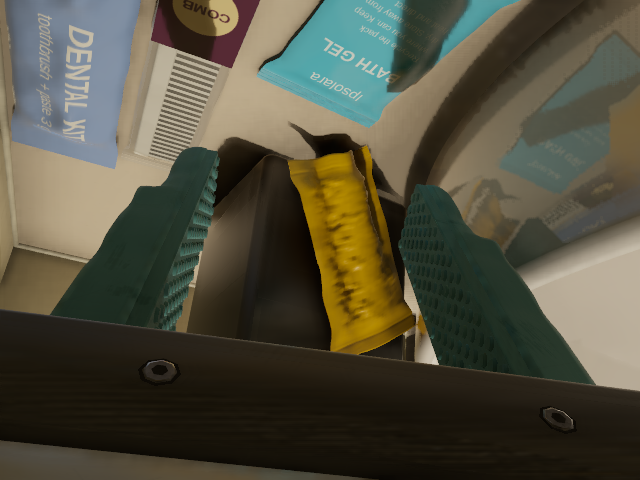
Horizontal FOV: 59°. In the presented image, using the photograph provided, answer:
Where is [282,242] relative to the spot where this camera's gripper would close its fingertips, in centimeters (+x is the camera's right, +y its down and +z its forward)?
(-1.4, 1.4, 6.3)

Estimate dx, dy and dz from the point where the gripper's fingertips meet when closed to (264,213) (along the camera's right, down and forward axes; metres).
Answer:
(-0.022, 0.001, 0.064)

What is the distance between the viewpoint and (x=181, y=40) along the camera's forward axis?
0.195 meters

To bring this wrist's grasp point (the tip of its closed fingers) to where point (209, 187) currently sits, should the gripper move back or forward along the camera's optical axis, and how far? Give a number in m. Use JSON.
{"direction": "back", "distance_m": 0.020}

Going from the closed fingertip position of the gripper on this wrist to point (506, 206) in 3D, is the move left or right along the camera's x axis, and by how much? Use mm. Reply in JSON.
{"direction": "right", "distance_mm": 62}

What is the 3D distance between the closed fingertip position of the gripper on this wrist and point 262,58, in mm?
61

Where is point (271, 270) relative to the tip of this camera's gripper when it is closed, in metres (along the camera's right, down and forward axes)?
(-0.018, 0.026, 0.055)

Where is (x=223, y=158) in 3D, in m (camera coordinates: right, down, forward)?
(-0.046, -0.039, 0.272)

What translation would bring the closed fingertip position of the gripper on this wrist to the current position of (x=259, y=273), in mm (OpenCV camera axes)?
(-23, 27, 52)

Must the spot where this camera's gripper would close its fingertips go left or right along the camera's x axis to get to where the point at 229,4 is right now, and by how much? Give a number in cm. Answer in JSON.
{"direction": "left", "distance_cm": 2.6}

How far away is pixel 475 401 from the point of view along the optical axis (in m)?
0.073

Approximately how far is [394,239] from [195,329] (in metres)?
0.108

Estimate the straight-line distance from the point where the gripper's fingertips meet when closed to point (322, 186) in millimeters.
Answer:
59

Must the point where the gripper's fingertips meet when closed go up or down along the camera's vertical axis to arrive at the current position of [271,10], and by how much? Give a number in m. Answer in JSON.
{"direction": "up", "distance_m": 0.063}

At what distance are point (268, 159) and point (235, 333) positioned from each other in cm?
8.2

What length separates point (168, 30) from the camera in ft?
0.628

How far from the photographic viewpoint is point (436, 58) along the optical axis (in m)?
0.195

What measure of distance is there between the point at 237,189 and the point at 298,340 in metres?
0.090

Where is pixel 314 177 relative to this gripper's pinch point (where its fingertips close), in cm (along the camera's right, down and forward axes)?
(0.0, -1.4, 5.7)

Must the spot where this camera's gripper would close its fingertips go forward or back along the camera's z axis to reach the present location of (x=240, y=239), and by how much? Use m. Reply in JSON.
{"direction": "forward", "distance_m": 0.073}
